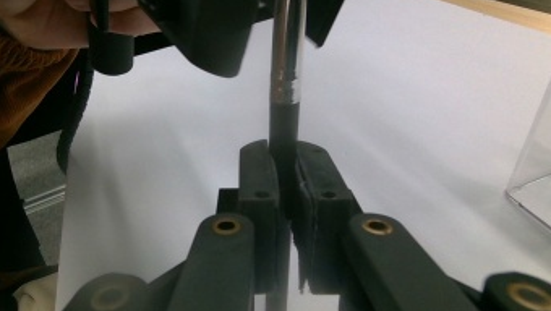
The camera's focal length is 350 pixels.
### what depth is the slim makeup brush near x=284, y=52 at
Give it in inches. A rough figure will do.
The slim makeup brush near x=284, y=52 sits about 3 inches away.

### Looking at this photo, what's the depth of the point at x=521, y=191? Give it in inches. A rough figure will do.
The camera is 9 inches from the point at x=521, y=191.

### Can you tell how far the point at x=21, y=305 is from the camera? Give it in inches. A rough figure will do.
Roughly 12 inches from the viewpoint.

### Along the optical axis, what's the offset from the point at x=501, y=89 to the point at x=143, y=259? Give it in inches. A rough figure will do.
-4 inches, approximately.

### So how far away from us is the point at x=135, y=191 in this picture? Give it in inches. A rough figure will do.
Maybe 11 inches.

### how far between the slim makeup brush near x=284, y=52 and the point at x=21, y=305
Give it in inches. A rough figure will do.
Estimated: 14 inches.

